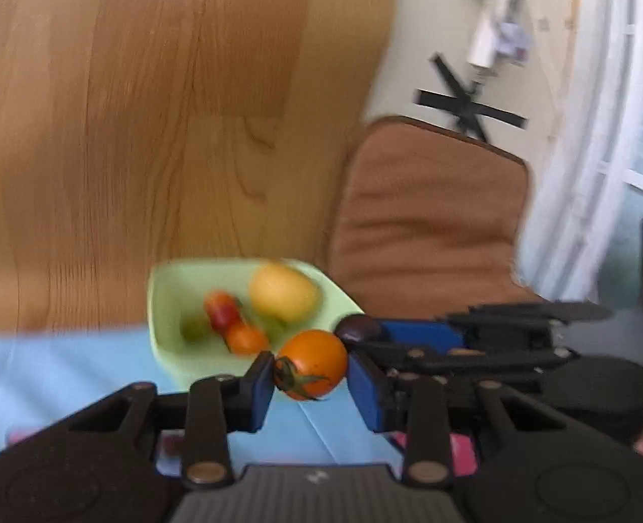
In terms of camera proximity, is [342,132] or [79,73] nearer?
[79,73]

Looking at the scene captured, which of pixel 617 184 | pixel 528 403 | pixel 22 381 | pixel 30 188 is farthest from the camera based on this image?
pixel 617 184

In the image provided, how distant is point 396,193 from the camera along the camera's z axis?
423 millimetres

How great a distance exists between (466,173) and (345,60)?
0.753 feet

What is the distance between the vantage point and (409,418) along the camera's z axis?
8.1 centimetres

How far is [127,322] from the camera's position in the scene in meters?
0.330

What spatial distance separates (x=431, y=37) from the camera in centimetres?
36.5

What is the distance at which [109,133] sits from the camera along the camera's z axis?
0.269 metres

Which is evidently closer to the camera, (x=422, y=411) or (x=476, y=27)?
(x=422, y=411)

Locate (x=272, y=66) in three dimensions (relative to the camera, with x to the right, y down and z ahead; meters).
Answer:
(-0.042, -0.171, 0.297)

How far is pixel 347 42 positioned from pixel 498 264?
0.420 metres

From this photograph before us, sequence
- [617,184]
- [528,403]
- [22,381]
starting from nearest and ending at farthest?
1. [528,403]
2. [22,381]
3. [617,184]

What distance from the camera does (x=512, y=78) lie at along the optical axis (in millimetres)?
441

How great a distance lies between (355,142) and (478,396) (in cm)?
33.7

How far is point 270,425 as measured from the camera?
24.7 centimetres

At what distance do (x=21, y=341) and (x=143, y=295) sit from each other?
5.37 inches

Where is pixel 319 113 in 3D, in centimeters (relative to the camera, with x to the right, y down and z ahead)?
(-0.1, -14.4, 34.6)

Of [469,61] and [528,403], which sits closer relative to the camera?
[528,403]

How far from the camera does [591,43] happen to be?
1.459 ft

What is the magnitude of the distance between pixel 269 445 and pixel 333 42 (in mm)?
335

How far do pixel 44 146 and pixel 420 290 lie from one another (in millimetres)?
446

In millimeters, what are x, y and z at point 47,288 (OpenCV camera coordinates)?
(-272, 24, 300)

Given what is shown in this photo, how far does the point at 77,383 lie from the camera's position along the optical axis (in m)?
0.235
